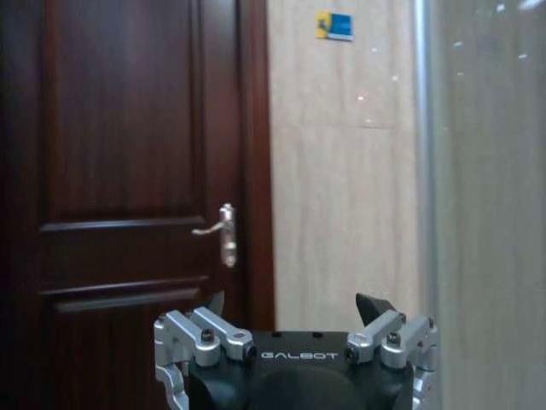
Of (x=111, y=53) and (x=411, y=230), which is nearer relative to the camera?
(x=111, y=53)

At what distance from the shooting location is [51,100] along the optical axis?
765 millimetres

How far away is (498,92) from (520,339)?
67.6 cm

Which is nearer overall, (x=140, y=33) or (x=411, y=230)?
(x=140, y=33)

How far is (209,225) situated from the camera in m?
0.855

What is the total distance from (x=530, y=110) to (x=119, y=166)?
1.442 metres

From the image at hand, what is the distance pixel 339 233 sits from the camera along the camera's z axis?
0.851m

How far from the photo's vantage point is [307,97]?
2.761ft

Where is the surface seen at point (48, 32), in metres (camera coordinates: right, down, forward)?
(-0.640, -0.356, 0.767)

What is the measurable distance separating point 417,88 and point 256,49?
538 millimetres

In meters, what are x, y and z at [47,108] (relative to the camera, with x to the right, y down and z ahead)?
(-0.640, -0.198, 0.762)

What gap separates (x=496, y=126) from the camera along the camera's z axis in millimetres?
1015

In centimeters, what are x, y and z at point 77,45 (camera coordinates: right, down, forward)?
(-57.2, -33.6, 78.3)

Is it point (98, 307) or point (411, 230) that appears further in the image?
point (411, 230)

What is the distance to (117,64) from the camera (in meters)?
0.807

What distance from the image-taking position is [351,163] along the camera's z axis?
0.867 meters

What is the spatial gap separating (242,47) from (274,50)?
0.093 metres

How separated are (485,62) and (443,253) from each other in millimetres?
552

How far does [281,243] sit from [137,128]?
494mm

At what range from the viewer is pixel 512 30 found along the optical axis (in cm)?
104.5

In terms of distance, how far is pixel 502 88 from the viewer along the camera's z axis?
102.8 cm
